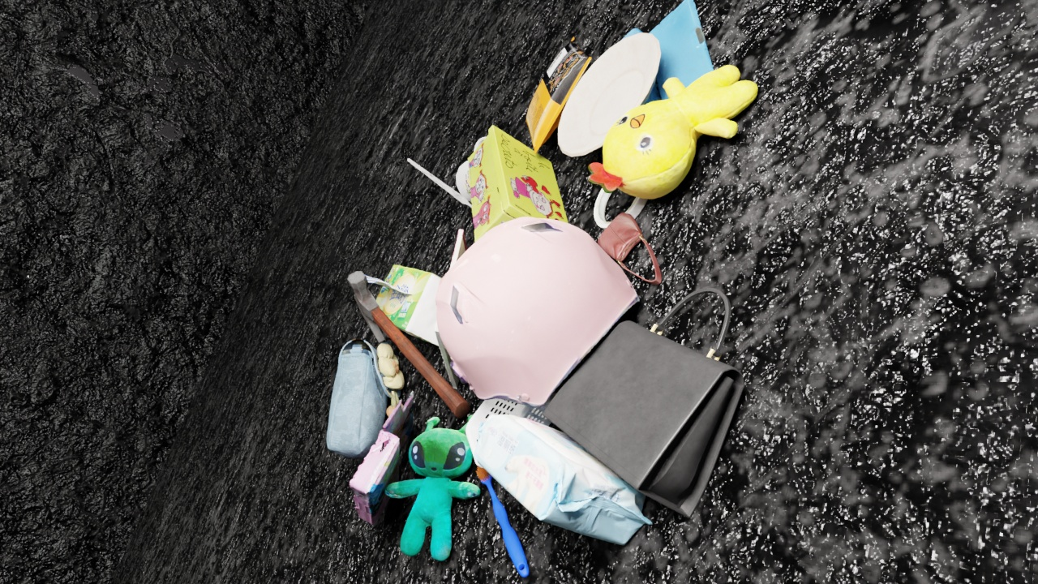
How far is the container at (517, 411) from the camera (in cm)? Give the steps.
Opposite edges: (471, 449), (541, 408)
Actual size ≈ 9.8 cm
Size in the image = √((541 − 471)² + (449 − 408)²) = 81 px
Focal length ≈ 740 px
Distance from the camera = focal length × actual size / size in the image = 740 × 9.8 / 81 = 89.5 cm
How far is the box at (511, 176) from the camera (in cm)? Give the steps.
Opposite edges: (493, 125), (513, 218)
Actual size ≈ 13.8 cm
Size in the image = √((513 − 493)² + (218 − 125)²) = 95 px
Distance from the camera = focal length × actual size / size in the image = 740 × 13.8 / 95 = 107.5 cm
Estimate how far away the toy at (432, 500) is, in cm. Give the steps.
Opposite edges: (463, 430), (402, 552)
Actual size ≈ 17.8 cm
Size in the image = √((463 − 402)² + (552 − 430)²) = 136 px
Distance from the camera = focal length × actual size / size in the image = 740 × 17.8 / 136 = 96.9 cm
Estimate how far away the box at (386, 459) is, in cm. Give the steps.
Opposite edges: (411, 392), (372, 525)
Actual size ≈ 19.3 cm
Size in the image = √((411 − 372)² + (525 − 392)²) = 139 px
Distance from the camera = focal length × actual size / size in the image = 740 × 19.3 / 139 = 102.7 cm
